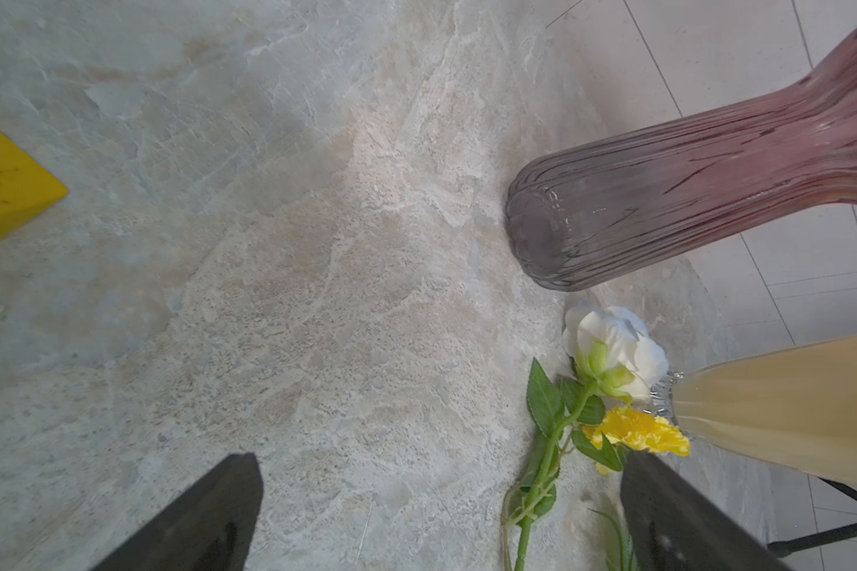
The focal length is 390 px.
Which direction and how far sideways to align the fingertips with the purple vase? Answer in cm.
right by 20.3
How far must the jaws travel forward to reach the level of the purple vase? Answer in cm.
13.3
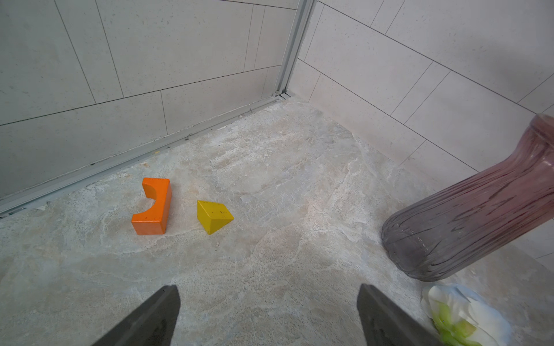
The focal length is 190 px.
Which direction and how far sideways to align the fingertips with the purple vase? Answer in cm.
right by 23.1
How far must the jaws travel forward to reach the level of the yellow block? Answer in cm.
12.8
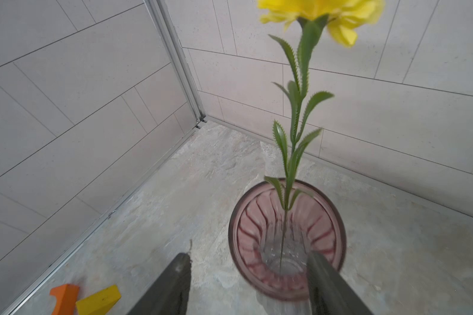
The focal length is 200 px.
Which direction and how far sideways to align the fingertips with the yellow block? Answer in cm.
left by 25.7
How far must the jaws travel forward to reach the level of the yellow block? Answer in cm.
14.0
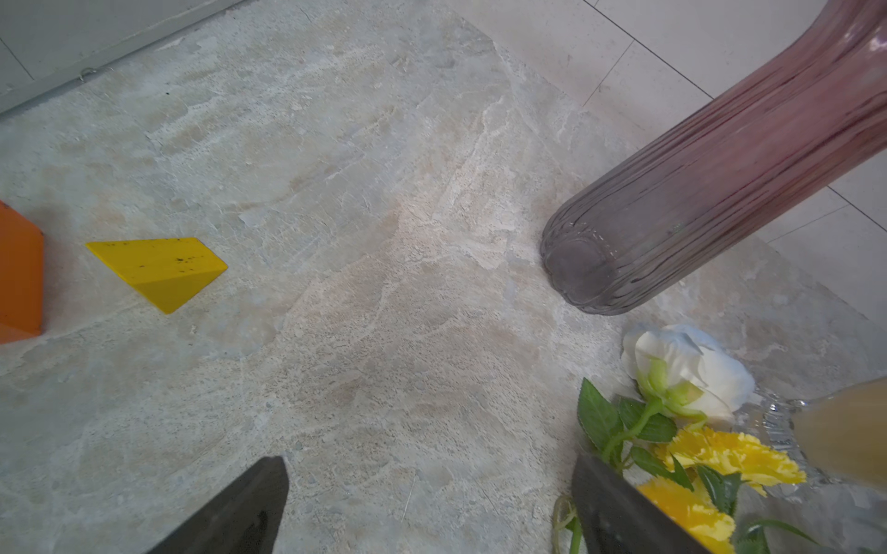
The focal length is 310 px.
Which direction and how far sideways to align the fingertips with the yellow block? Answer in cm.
left by 14.0
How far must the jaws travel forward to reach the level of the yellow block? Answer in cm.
9.0
